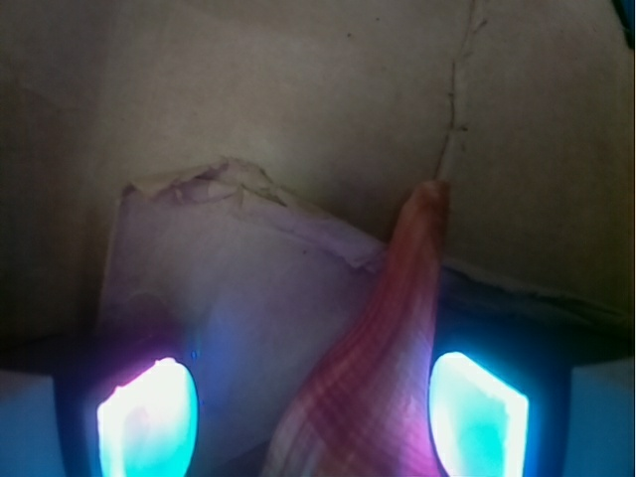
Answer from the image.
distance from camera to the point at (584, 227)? 80 millimeters.
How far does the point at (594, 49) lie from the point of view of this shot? 73 millimeters.
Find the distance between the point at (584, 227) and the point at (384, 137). 58 millimeters.
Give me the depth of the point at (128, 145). 77 millimeters.
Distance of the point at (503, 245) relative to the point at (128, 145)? 95 millimeters.
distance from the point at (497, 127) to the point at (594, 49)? 36 millimeters.
